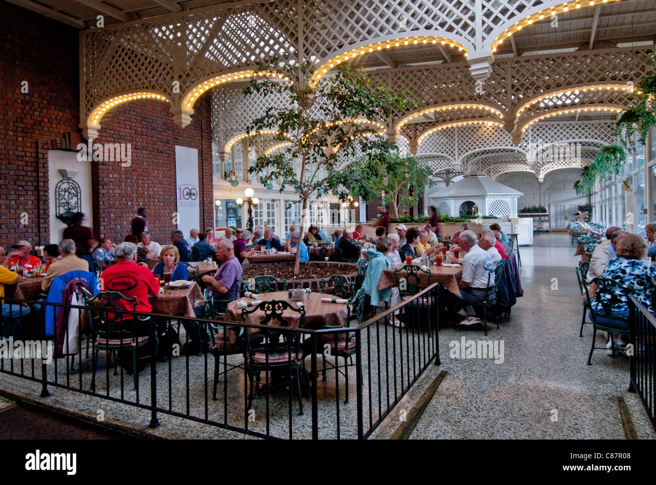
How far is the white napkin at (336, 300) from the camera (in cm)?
399.6
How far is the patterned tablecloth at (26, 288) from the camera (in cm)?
520.3
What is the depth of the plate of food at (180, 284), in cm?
499.6
